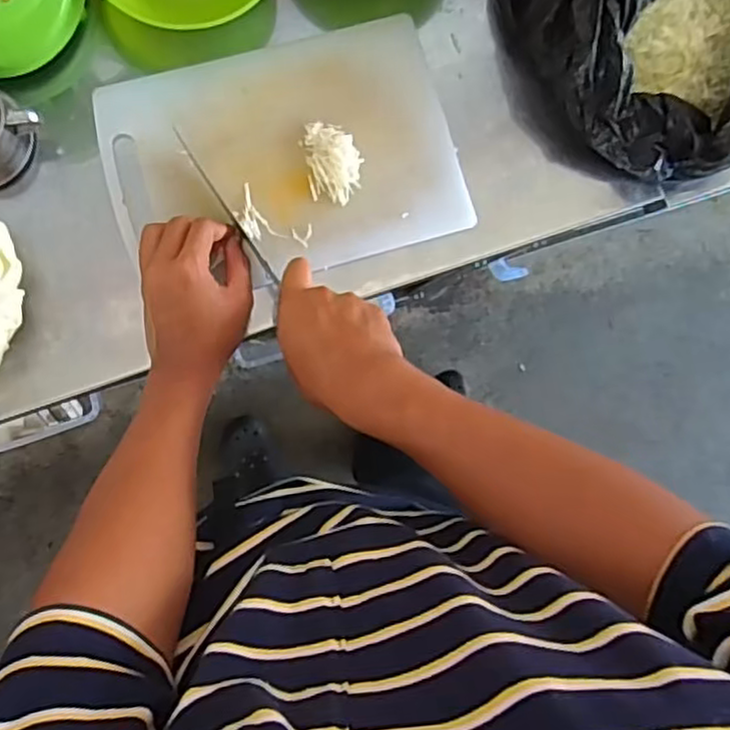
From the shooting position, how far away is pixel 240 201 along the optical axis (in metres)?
0.58

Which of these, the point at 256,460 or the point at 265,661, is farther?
the point at 256,460

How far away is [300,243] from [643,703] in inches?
16.66

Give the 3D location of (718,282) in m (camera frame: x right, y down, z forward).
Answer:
(0.727, -0.179, 1.522)

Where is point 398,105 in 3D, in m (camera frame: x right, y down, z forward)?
(0.028, -0.236, 0.612)

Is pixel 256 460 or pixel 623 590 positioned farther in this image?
pixel 256 460

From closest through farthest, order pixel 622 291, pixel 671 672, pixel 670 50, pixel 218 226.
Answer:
pixel 671 672, pixel 218 226, pixel 670 50, pixel 622 291

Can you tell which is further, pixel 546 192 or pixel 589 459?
pixel 546 192

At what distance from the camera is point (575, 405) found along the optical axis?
58.93 inches

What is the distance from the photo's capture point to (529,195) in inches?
25.30

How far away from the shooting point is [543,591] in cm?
35.5

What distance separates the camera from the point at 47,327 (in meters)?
0.56

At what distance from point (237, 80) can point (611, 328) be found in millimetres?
1106

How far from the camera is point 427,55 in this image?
2.043 feet

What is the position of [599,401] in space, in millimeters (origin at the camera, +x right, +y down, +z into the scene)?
(477, 68, 1503)

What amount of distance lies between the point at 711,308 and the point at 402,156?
114.3 centimetres

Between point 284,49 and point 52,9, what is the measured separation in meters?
0.20

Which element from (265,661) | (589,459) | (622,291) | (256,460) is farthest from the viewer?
(622,291)

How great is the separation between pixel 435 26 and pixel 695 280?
1.09 metres

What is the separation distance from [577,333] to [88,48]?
114.8 cm

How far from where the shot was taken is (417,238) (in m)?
0.61

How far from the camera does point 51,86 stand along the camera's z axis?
584mm

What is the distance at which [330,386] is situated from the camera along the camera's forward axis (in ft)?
1.58
